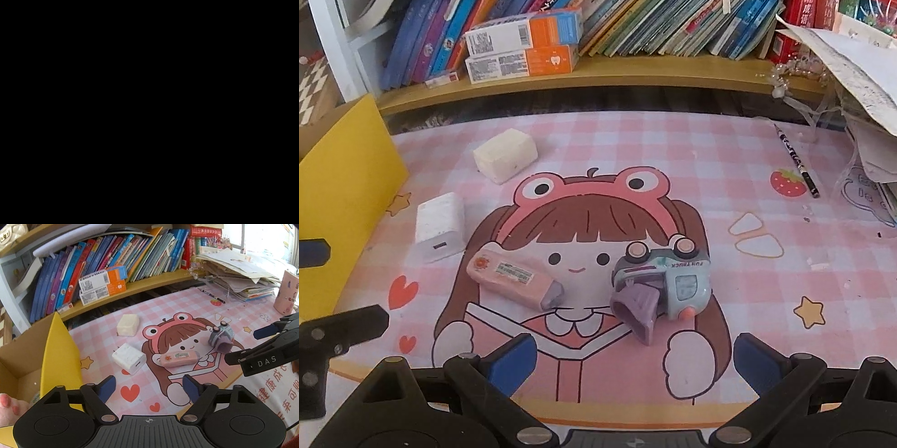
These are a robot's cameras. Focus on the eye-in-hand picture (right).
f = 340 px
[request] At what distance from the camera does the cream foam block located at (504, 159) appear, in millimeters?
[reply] 295 mm
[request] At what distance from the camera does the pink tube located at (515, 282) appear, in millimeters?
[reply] 220 mm
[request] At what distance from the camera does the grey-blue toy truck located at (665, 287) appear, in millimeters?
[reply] 192 mm
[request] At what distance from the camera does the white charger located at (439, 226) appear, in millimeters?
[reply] 241 mm
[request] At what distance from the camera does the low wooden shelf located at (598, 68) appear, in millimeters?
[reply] 381 mm
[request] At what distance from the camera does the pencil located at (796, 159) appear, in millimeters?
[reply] 315 mm
